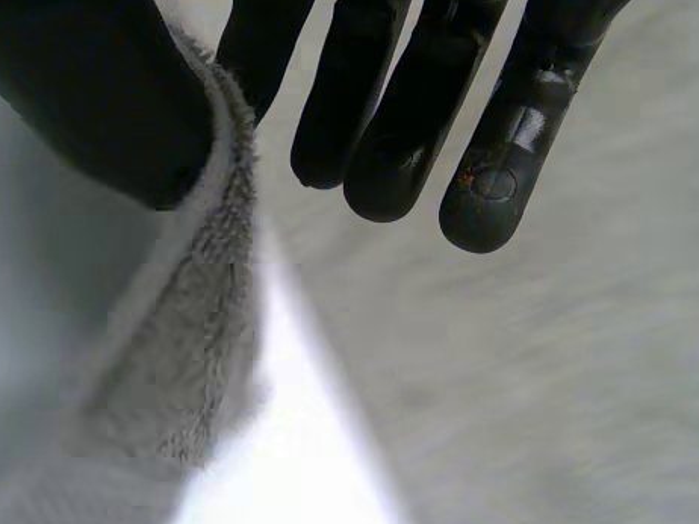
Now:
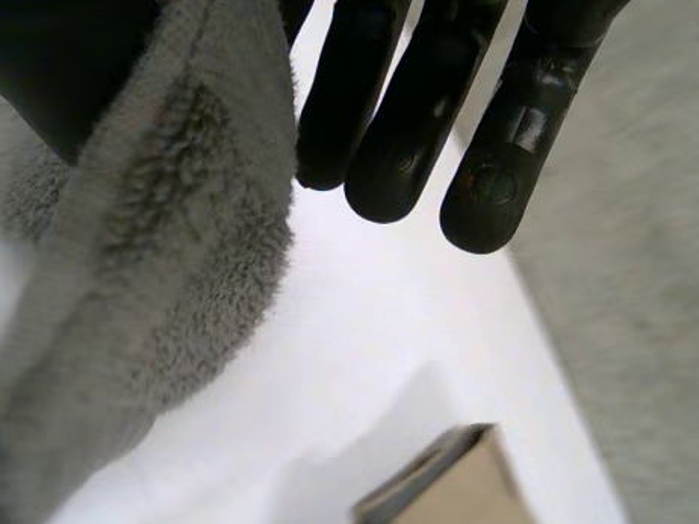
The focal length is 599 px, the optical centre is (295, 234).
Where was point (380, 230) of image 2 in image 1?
[204, 521]
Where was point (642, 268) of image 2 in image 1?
out of view
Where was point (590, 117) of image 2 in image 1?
[449, 344]
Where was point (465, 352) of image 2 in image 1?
out of view
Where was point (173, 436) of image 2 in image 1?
out of view
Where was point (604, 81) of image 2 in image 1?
[459, 304]
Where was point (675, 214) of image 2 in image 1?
[554, 457]
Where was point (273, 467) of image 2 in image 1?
out of view
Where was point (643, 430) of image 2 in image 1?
out of view
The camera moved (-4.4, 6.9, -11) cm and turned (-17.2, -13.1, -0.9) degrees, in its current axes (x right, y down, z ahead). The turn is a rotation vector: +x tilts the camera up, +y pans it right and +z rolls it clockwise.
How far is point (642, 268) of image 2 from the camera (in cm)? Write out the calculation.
Same point in image 1: out of view, so can't triangulate
Depth ≈ 63.8 cm
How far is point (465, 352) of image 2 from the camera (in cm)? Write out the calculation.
Same point in image 1: out of view, so can't triangulate
Depth ≈ 57.5 cm
